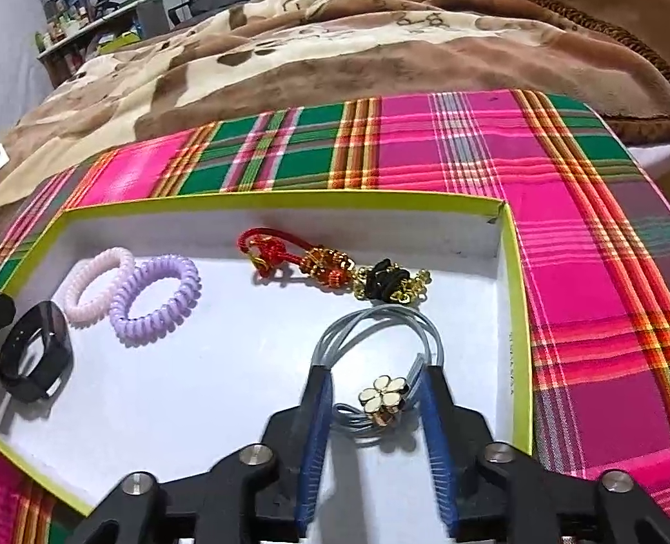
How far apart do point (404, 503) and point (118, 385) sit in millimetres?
137

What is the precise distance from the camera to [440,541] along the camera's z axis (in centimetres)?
9.9

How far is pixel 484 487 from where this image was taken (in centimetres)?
6.9

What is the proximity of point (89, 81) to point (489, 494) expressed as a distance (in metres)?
1.384

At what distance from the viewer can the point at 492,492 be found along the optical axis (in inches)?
2.67

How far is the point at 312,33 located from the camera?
0.740m

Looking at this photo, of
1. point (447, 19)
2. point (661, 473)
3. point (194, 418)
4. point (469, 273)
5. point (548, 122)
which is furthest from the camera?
point (447, 19)

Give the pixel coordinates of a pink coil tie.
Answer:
(95, 285)

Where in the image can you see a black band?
(35, 352)

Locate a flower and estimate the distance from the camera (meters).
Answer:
(384, 394), 0.127 meters

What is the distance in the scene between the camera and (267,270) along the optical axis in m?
0.186

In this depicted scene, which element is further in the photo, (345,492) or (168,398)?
(168,398)

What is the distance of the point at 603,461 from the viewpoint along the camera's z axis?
0.102m

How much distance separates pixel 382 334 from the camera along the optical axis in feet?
0.512

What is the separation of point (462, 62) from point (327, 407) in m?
0.545

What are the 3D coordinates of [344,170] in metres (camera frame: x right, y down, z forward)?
(0.005, -0.064, 0.245)

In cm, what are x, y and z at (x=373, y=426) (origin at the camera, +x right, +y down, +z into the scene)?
(1.2, 5.3, 13.0)

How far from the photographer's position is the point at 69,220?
0.235 m

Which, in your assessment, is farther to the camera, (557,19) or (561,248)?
(557,19)

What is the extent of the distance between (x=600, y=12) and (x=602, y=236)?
27.02 inches

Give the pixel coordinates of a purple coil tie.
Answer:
(157, 307)
